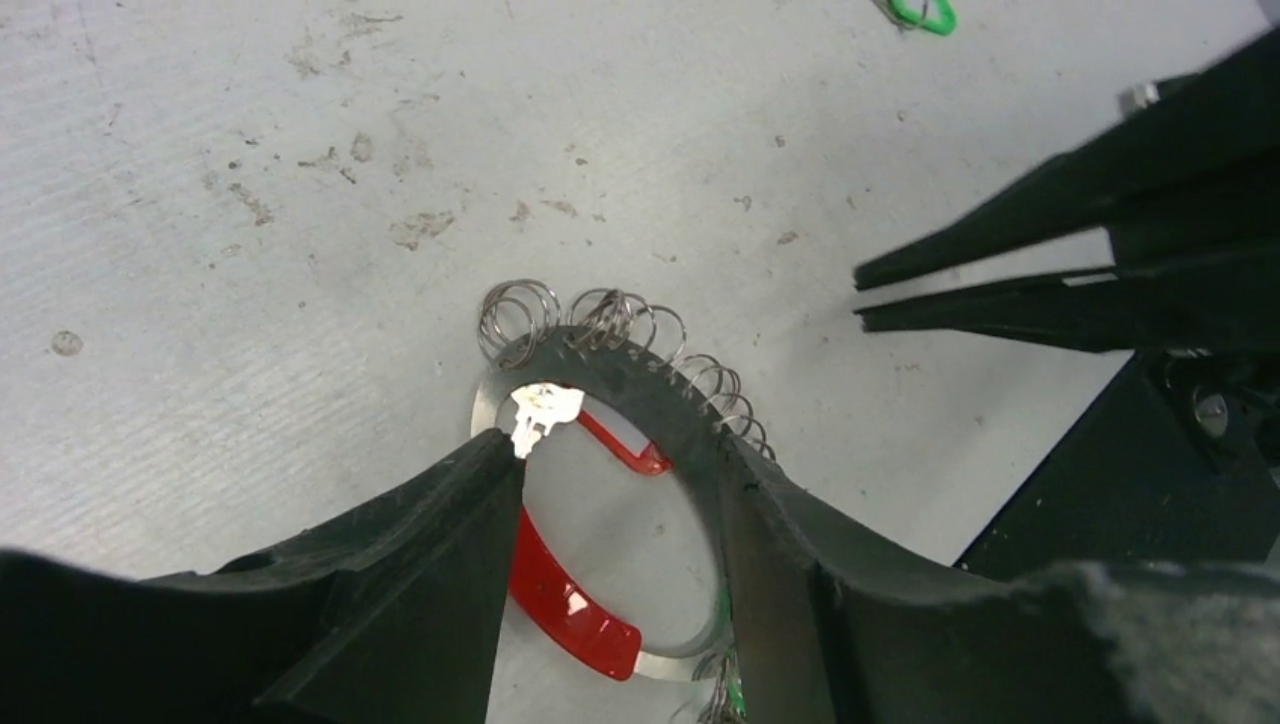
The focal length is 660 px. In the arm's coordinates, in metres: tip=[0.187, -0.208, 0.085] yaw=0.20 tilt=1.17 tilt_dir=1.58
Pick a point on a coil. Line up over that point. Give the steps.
Coil: at (610, 317)
Where the gripper would land: (532, 471)
Offset right in the picture ≈ 0.025 m
Offset up in the picture ≈ 0.056 m
Picture right, in the arm's axes = (cos(yaw), sin(yaw)) = (cos(0.20), sin(0.20)) = (0.980, 0.199)
Picture up, in the arm's axes = (-sin(yaw), cos(yaw)) = (-0.199, 0.980)
Move = offset right × picture right + offset up × picture up = 0.025 × (0.980, 0.199) + 0.056 × (-0.199, 0.980) = (0.013, 0.060) m
New position = tip + move = (0.187, -0.208) + (0.013, 0.060) = (0.200, -0.148) m
Distance to move = √(0.013² + 0.060²) = 0.061 m
Lined up already (within 0.02 m)? 0.061 ≥ 0.02, so no
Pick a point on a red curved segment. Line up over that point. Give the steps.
Red curved segment: at (593, 634)
Where the gripper would land: (532, 471)
Offset right in the picture ≈ 0.021 m
Offset up in the picture ≈ -0.051 m
Picture right, in the arm's axes = (cos(yaw), sin(yaw)) = (cos(0.20), sin(0.20)) = (0.980, 0.199)
Picture up, in the arm's axes = (-sin(yaw), cos(yaw)) = (-0.199, 0.980)
Move = offset right × picture right + offset up × picture up = 0.021 × (0.980, 0.199) + (-0.051) × (-0.199, 0.980) = (0.031, -0.046) m
New position = tip + move = (0.187, -0.208) + (0.031, -0.046) = (0.218, -0.254) m
Distance to move = √(0.031² + (-0.046)²) = 0.055 m
Lined up already (within 0.02 m)? 0.055 ≥ 0.02, so no
